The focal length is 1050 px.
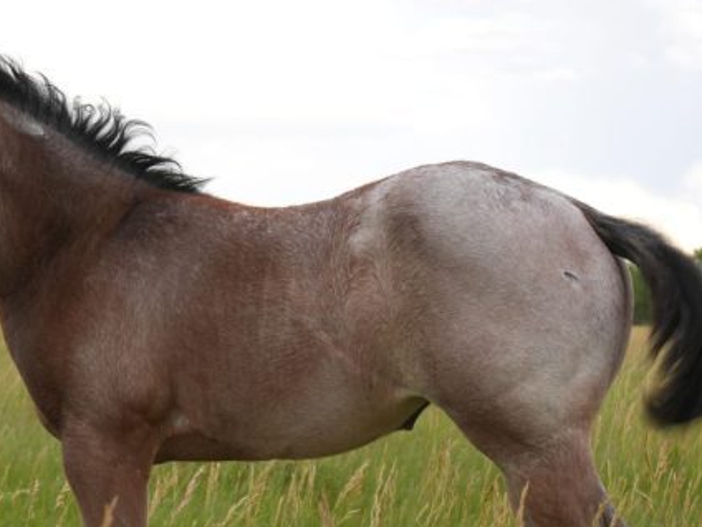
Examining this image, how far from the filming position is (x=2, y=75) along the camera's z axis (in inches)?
161

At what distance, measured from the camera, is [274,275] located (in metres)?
3.58

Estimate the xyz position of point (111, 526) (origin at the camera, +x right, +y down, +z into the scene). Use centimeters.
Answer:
(-81, 89, 345)

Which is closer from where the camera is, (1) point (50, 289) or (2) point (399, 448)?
(1) point (50, 289)

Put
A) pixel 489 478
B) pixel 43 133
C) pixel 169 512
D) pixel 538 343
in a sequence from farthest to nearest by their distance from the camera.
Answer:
pixel 489 478 → pixel 169 512 → pixel 43 133 → pixel 538 343

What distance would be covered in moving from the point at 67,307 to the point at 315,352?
3.07 ft

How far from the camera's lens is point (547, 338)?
331 cm

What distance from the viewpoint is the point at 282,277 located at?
3572 millimetres

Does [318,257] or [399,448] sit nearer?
[318,257]

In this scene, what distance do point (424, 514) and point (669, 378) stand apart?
258 centimetres

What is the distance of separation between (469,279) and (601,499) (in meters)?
0.78

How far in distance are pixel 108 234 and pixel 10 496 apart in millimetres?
2212

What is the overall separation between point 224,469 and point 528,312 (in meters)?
3.95

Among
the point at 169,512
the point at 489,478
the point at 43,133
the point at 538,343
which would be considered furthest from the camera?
the point at 489,478

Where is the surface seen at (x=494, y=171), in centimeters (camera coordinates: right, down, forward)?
(47, -30, 362)

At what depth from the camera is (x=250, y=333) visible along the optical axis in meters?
3.52

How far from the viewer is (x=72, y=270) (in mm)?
3785

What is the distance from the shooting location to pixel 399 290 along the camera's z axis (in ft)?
11.2

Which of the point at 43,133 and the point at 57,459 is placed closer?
the point at 43,133

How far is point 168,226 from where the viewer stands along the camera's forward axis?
12.7ft

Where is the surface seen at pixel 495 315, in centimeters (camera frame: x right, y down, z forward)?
(44, 16, 332)

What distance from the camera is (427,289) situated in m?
3.38

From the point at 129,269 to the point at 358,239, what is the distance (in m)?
0.85
